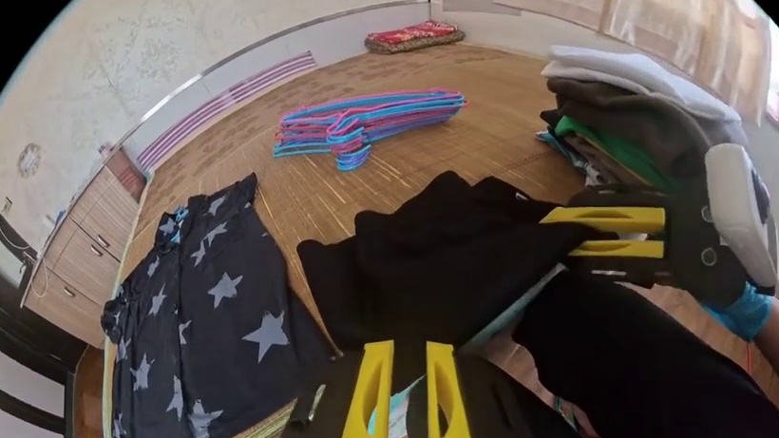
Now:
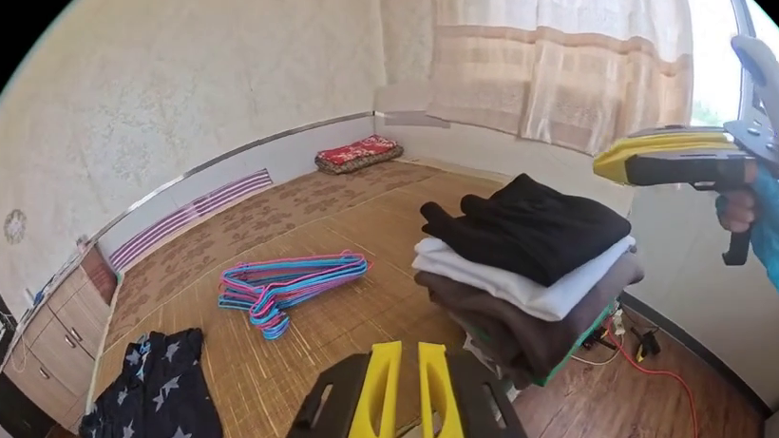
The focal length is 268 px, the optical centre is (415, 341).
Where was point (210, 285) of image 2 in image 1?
[260, 144]
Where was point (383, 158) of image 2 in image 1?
[443, 40]
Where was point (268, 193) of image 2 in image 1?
[313, 73]
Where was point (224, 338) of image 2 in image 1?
[284, 178]
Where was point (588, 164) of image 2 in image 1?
[673, 74]
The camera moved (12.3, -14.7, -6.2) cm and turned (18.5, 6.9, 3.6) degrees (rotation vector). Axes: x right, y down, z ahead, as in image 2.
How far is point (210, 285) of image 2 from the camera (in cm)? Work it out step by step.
Match in image 1: (260, 144)
Lens distortion: too large to triangulate
Depth by eye ≈ 71.7 cm
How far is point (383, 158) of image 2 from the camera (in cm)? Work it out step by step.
Match in image 1: (443, 40)
Lens distortion: too large to triangulate
Depth by eye ≈ 146.0 cm
